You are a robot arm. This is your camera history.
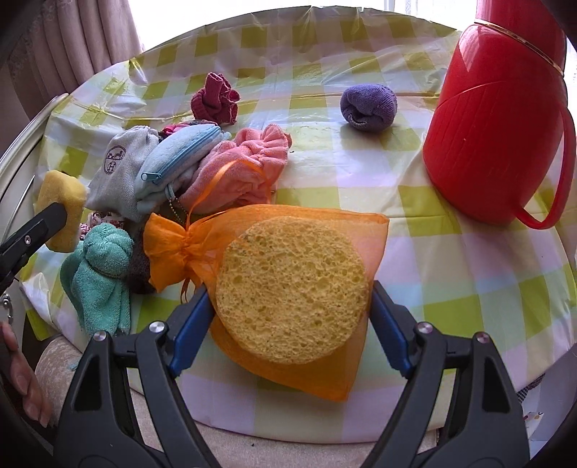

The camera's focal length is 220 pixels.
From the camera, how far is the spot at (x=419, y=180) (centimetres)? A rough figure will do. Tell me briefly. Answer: Depth: 19 centimetres.
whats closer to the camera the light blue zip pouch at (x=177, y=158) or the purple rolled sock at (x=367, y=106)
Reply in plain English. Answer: The light blue zip pouch, by the look of it.
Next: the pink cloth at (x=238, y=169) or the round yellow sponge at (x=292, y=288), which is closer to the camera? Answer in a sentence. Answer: It looks like the round yellow sponge is nearer.
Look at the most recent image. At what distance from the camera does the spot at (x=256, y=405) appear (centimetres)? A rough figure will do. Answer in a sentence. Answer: That's 10 centimetres.
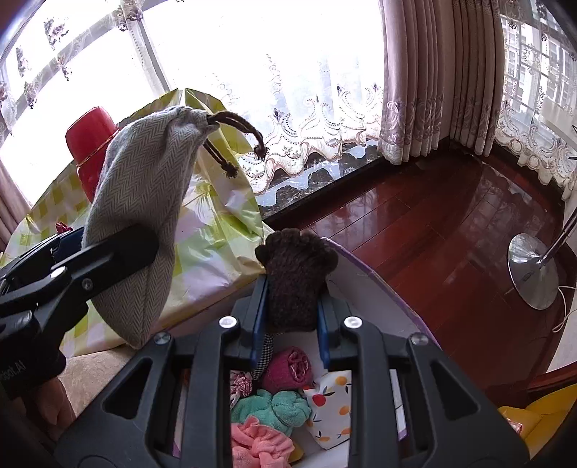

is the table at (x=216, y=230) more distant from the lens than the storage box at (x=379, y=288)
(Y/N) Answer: Y.
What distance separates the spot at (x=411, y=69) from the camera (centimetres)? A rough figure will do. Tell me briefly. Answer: Around 69 centimetres.
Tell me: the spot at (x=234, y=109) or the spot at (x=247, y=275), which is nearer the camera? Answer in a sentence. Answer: The spot at (x=247, y=275) is closest.
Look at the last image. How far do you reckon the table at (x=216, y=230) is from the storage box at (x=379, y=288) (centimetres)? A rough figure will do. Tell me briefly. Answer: ~21 centimetres
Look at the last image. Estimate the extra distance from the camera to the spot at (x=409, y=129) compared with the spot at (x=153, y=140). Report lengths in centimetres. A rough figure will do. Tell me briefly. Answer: By about 85 centimetres.
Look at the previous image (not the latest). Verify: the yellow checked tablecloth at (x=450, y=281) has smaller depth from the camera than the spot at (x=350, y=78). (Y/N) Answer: Y.
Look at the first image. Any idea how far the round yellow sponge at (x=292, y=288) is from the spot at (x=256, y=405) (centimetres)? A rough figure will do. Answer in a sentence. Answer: It comes to 9 centimetres.
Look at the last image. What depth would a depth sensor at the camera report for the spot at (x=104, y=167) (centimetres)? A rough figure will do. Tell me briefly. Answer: 8 centimetres or so.
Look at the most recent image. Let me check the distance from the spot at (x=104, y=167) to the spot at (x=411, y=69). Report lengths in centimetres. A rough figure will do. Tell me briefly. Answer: Looks like 108 centimetres.
